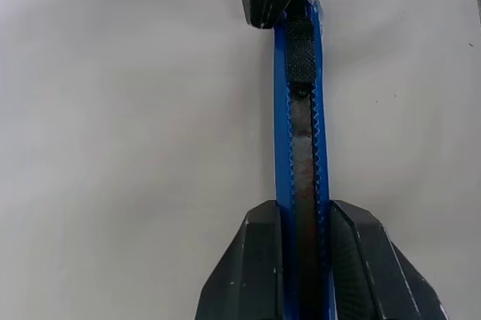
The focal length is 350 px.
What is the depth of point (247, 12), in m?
0.100
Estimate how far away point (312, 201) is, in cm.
9.5
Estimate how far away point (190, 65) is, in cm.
12.3
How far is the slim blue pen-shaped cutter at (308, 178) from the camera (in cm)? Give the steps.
Actual span ≈ 1.4 cm
Endpoints: (275, 180), (327, 178)
Apparent span = sqrt((327 - 275)^2 + (180 - 178)^2) = 52 px
Distance = focal length * actual span / apparent span = 350 * 1.4 / 52 = 9.4 cm
